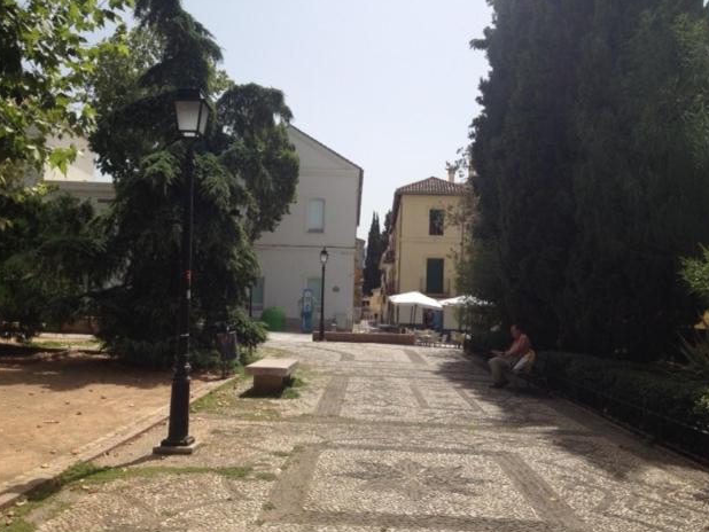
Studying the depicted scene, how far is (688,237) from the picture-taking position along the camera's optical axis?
944 centimetres

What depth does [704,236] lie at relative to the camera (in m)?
9.32

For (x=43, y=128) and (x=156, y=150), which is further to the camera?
(x=156, y=150)

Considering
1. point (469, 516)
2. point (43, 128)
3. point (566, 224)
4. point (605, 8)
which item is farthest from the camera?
point (566, 224)

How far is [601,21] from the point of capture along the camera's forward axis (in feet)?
39.8

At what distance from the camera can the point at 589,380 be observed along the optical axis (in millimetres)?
10593

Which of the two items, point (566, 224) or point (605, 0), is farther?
point (566, 224)

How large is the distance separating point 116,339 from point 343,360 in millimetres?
6494

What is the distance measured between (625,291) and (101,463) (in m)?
8.53

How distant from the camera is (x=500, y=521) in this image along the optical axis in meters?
4.96

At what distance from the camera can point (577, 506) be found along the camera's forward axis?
213 inches

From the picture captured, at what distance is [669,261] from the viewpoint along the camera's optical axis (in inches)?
414

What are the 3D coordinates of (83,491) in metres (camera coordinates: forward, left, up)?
(5.44, 2.18, -1.81)

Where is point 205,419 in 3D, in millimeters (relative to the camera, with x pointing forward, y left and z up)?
(8904, 1952, -2013)

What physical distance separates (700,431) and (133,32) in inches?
1009

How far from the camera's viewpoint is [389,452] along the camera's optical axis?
7.15m

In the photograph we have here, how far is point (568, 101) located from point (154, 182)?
8672 mm

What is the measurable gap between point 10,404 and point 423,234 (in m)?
43.4

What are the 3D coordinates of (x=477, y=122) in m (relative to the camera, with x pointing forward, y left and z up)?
(20.26, -3.68, 4.29)

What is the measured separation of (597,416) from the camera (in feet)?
33.3

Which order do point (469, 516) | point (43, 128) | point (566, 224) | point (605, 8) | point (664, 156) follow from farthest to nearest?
point (566, 224) > point (605, 8) > point (664, 156) > point (43, 128) > point (469, 516)

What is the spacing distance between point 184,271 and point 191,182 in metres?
0.95

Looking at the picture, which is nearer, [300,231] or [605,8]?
[605,8]
